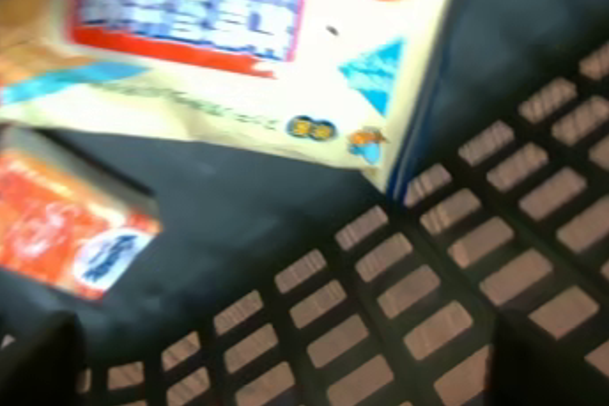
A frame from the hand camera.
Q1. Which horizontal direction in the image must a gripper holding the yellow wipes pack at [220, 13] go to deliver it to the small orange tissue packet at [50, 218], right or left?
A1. left

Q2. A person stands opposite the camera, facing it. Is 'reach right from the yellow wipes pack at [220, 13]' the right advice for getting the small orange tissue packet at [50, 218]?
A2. yes

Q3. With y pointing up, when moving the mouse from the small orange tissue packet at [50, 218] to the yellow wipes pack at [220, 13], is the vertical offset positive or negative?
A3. positive

